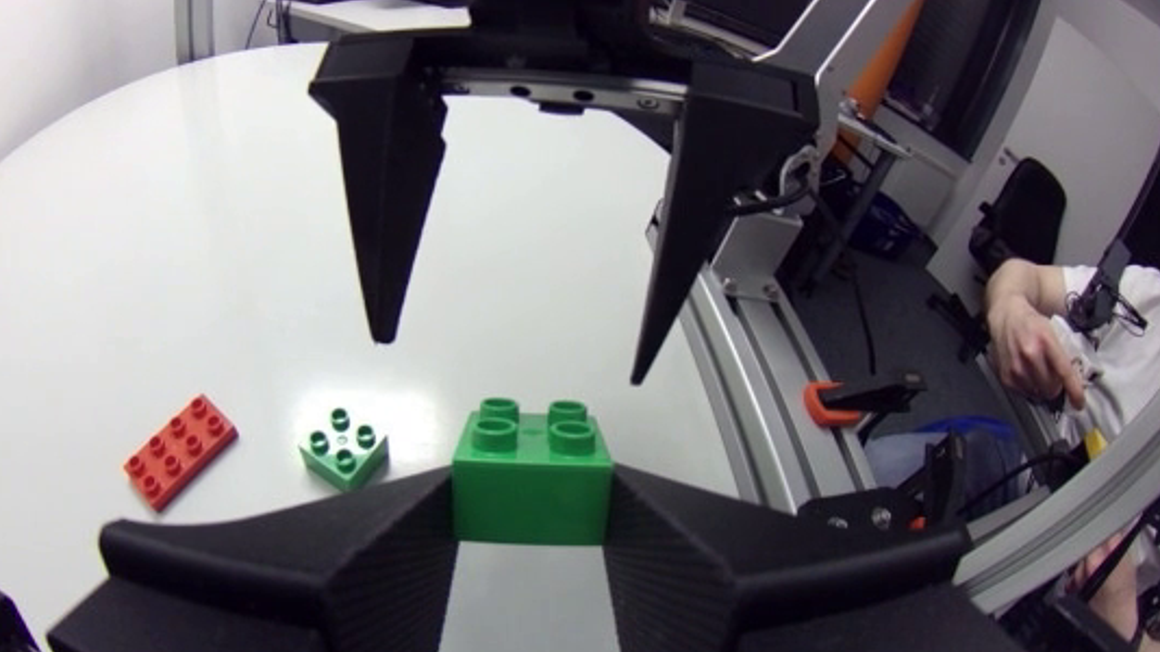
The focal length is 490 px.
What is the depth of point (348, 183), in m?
0.127
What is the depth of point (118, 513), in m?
0.174
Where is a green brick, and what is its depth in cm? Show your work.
Position in the image: (533, 464)
Endpoints: (452, 469), (611, 474)
Size in the image = √((611 − 452)² + (474 − 469)²) = 159 px
Physical size ≈ 3.0 cm
Depth = focal length × physical size ÷ size in the image = 490 × 3.0 ÷ 159 = 9.2 cm
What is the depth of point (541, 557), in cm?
21.6
